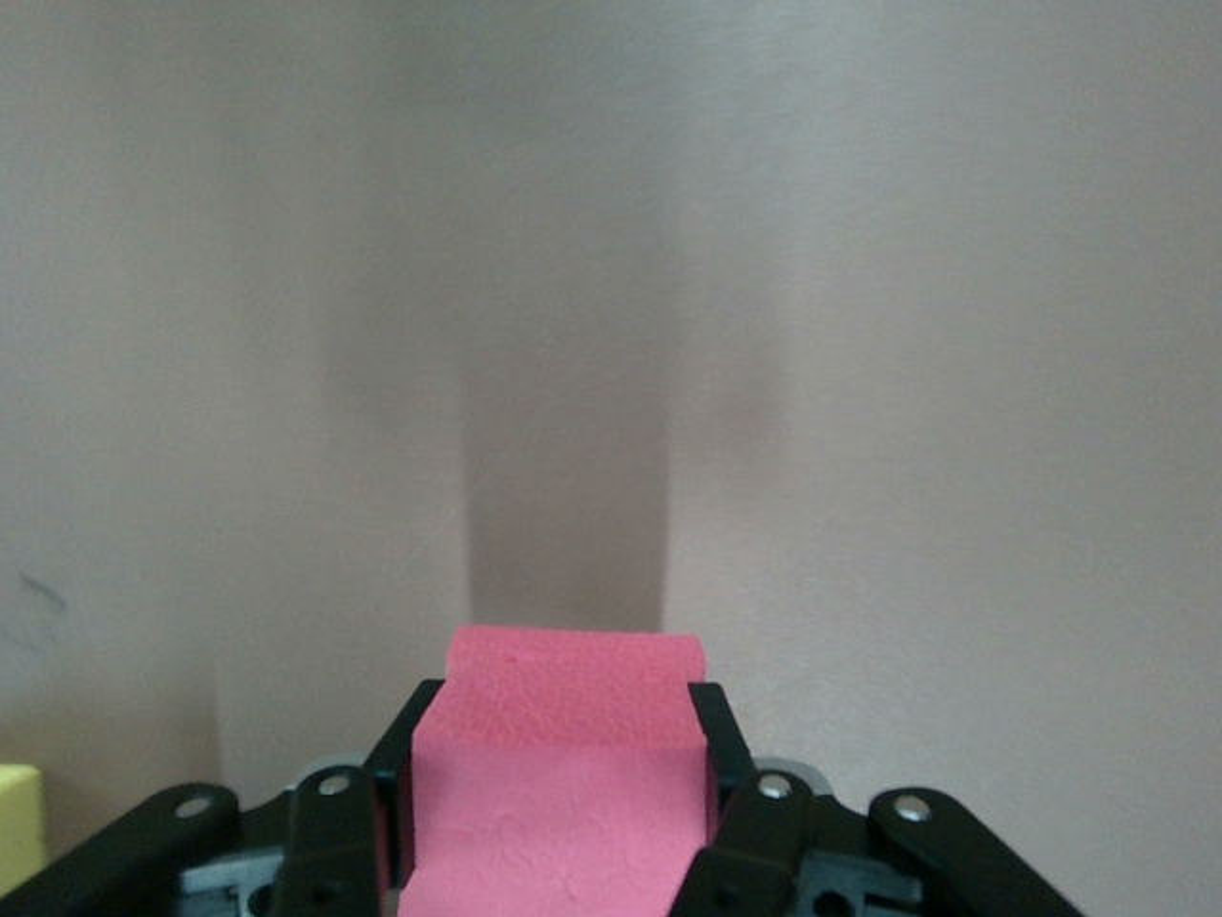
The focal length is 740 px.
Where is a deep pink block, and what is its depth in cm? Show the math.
Location: (558, 746)
Endpoints: (413, 771), (705, 771)
Span in the image = 705 - 413 = 292 px
True span ~ 5.0 cm
Distance = focal length * true span / span in the image = 740 * 5.0 / 292 = 12.7 cm
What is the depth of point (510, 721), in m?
0.133
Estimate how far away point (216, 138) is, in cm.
24.5
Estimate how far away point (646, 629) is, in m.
0.240
